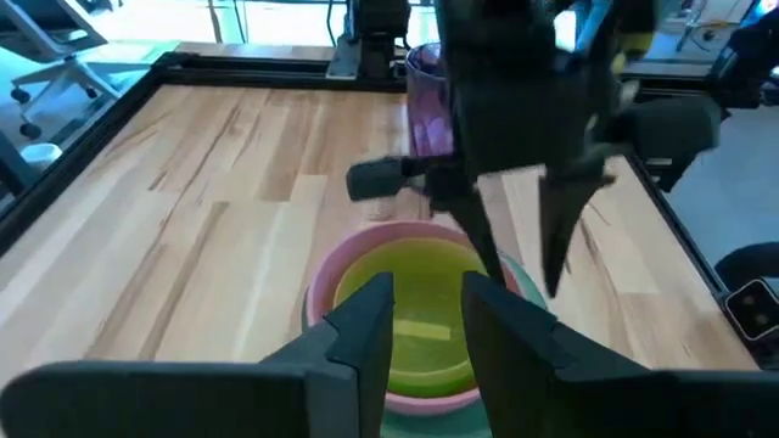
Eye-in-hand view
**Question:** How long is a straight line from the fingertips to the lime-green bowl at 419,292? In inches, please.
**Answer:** ~8.6 in

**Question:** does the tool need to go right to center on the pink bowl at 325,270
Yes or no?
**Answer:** No

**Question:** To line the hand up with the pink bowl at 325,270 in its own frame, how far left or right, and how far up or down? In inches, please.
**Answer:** Left 2.4 in, down 3.0 in

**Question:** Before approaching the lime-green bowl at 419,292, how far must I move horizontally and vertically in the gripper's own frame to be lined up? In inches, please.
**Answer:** Right 0.4 in, down 4.3 in

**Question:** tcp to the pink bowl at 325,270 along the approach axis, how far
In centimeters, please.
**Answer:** ~16.2 cm

